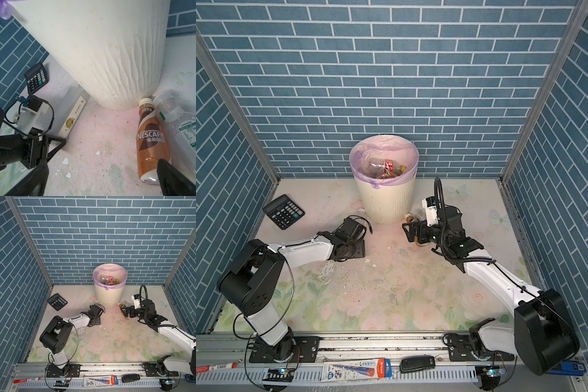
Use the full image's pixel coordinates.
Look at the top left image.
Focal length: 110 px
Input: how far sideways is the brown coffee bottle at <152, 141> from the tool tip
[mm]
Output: right: 91 millimeters
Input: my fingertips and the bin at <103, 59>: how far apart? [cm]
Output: 12.9 centimeters
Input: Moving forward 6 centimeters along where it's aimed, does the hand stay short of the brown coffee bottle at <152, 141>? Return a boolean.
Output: true
